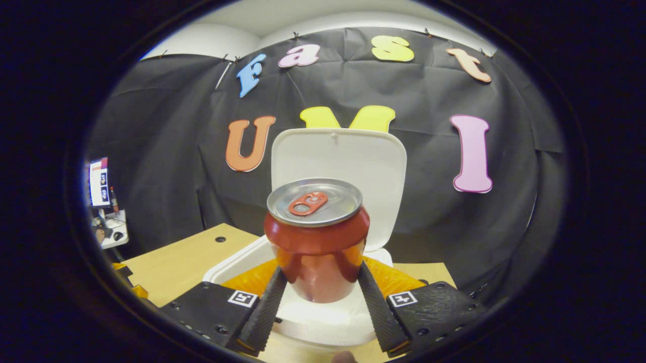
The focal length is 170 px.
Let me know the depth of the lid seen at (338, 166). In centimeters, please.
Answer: Approximately 21.6 cm.
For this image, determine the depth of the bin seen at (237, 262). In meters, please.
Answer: 0.159 m or so.
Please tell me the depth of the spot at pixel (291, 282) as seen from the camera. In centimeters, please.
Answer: 10.7 cm.
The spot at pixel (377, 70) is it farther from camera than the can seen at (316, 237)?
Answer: yes
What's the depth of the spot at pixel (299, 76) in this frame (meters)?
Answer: Estimated at 0.557 m.
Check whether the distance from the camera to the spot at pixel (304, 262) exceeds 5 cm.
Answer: yes
